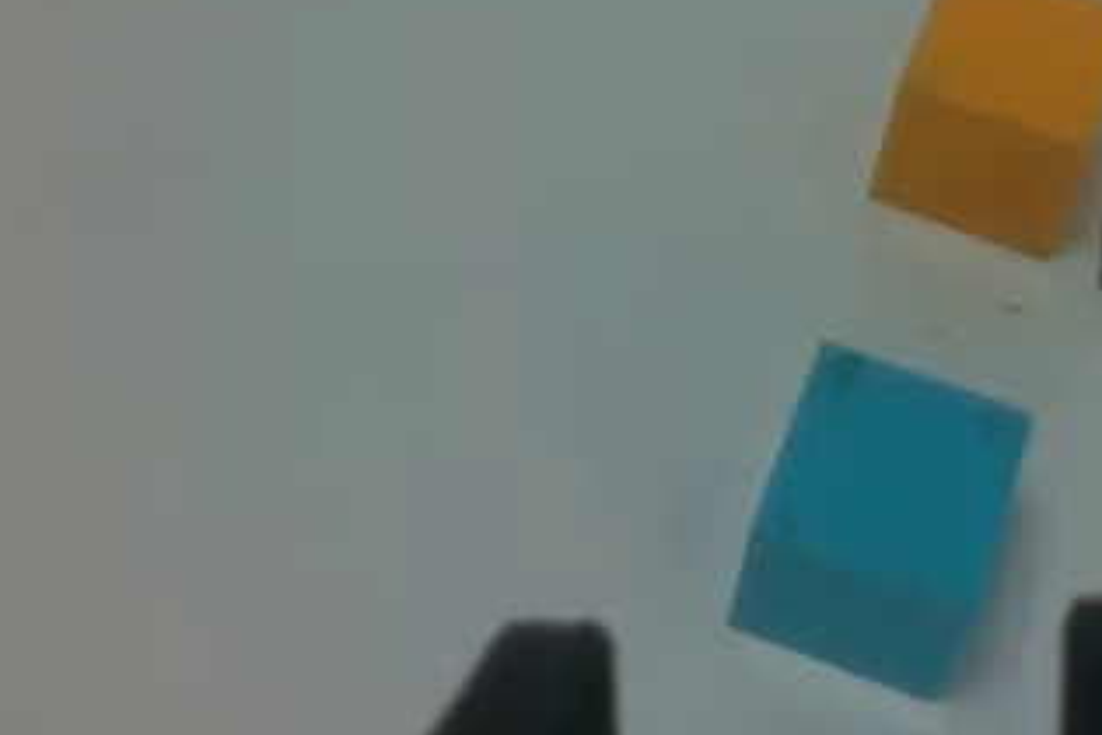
Q: Check whether the width of the blue cube located at (x=883, y=512) is under 1 inch. Yes or no?
A: no
Q: How far does the camera sit from the blue cube located at (x=883, y=512)? Answer in inches. Roughly is fine. Leave out the unit.
A: 14
Q: What distance is the orange cube located at (x=1005, y=96) from the camera at? Answer in inches. Roughly is fine. Leave out the unit.
A: 17
Q: Could you tell me how far apart the blue cube located at (x=883, y=512) and the orange cube located at (x=1005, y=96) really are? Answer in inches. Roughly is fine. Leave out the unit.
A: 4
